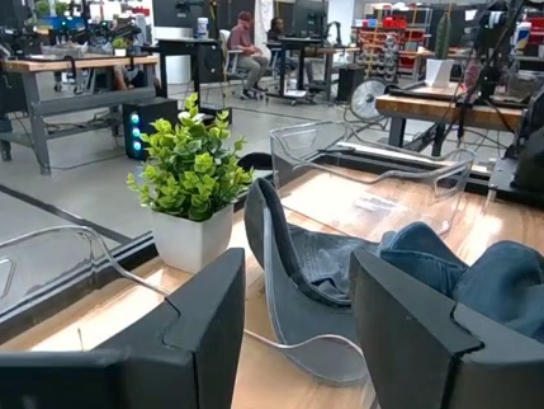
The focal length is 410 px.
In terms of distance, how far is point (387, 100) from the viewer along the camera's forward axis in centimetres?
178.4

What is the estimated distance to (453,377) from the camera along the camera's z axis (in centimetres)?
6.2

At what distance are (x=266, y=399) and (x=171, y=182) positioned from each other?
21.1cm

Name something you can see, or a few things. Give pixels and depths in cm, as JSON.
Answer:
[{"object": "hats", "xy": [296, 335], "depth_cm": 33.3}]

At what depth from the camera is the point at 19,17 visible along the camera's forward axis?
10.192 ft

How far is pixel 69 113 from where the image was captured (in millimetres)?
3324

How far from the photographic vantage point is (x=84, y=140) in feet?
12.98

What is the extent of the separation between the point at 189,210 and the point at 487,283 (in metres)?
0.27

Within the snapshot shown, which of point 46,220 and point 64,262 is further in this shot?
point 46,220

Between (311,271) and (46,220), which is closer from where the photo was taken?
(311,271)

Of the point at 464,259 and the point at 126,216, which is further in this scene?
the point at 126,216

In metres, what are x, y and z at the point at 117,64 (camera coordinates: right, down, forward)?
(-1.283, -1.162, 3.360)

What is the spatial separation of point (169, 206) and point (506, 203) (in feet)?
1.83

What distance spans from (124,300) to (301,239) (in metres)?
0.21

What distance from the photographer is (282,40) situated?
5.01 meters

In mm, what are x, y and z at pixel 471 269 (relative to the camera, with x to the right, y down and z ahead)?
(164, 54, 339)

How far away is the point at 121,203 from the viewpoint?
8.967ft

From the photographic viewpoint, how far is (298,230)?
1.679ft
